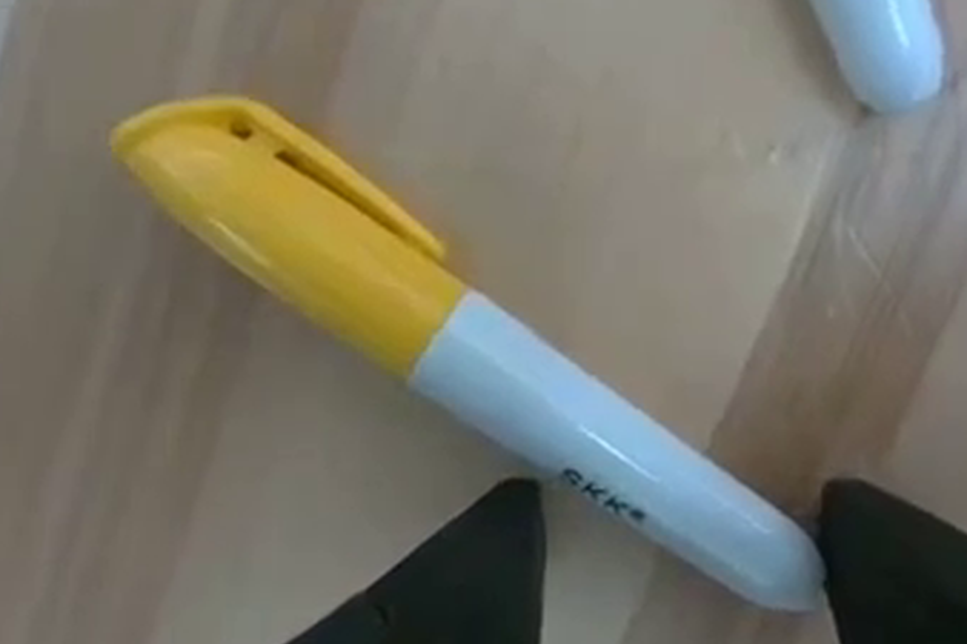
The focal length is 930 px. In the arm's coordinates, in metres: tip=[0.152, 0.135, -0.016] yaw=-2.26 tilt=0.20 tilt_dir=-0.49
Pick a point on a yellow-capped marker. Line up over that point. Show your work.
Yellow-capped marker: pixel (464, 362)
Spot straight below the gripper: (684, 503)
Error right in the image ≈ -0.023 m
Error up in the image ≈ 0.020 m
Image right, in the arm's axes = (cos(yaw), sin(yaw)) = (cos(-2.26), sin(-2.26)) = (-0.636, -0.772)
Image up, in the arm's axes = (-sin(yaw), cos(yaw)) = (0.772, -0.636)
Move = error right × image right + error up × image up = -0.023 × (-0.636, -0.772) + 0.020 × (0.772, -0.636) = (0.030, 0.005) m
Goal = tip + move = (0.152, 0.135) + (0.030, 0.005) = (0.182, 0.140) m
Distance to move = √(0.030² + 0.005²) = 0.030 m
Lined up already (within 0.02 m)? 0.030 ≥ 0.02, so no
